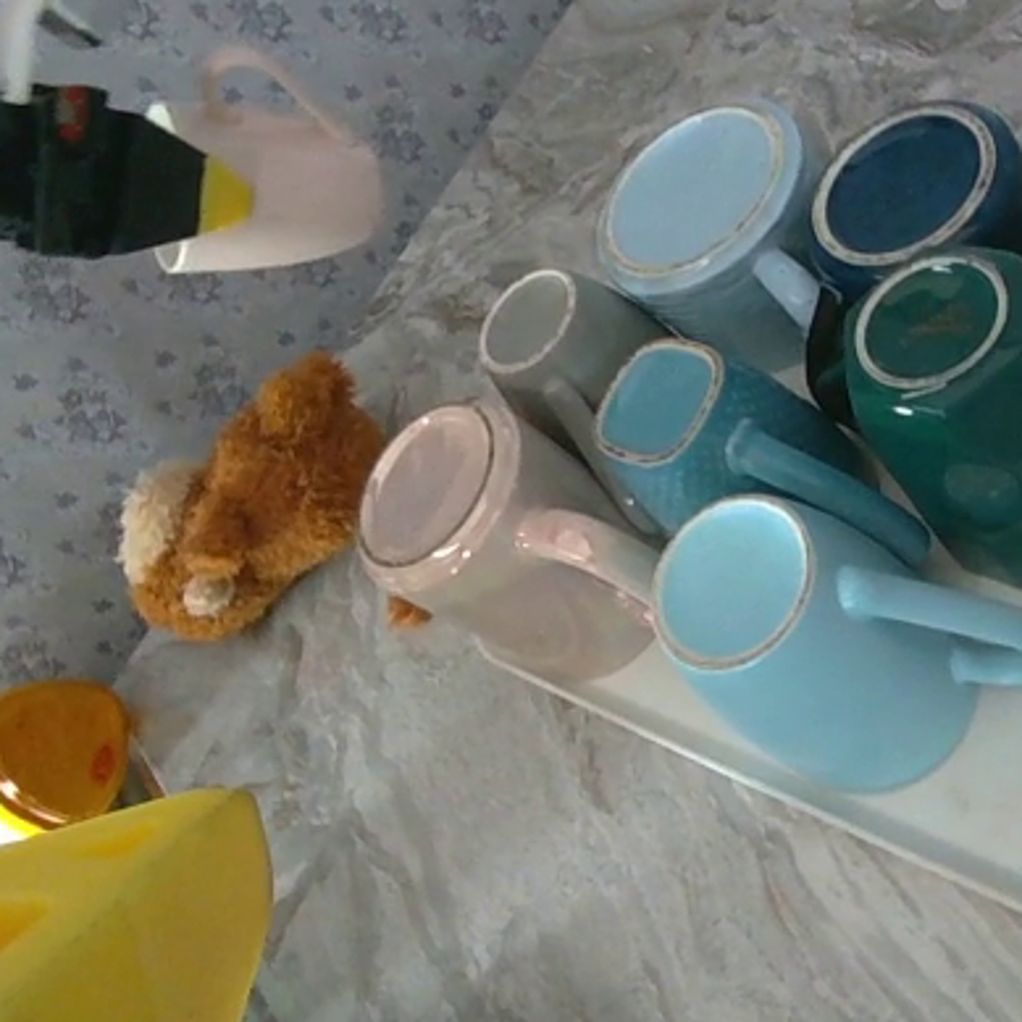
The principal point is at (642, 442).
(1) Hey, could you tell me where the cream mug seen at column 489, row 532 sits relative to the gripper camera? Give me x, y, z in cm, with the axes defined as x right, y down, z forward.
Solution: [-5.5, 3.3, 37.5]
